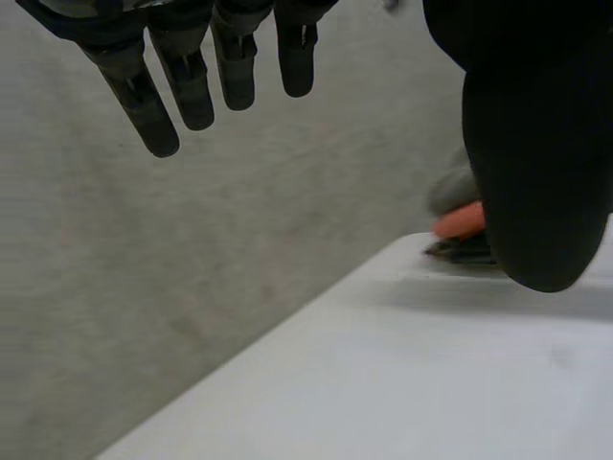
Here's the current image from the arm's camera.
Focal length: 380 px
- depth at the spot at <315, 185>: 34.1 in
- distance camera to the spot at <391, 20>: 42.4 in
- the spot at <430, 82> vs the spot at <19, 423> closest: the spot at <19, 423>
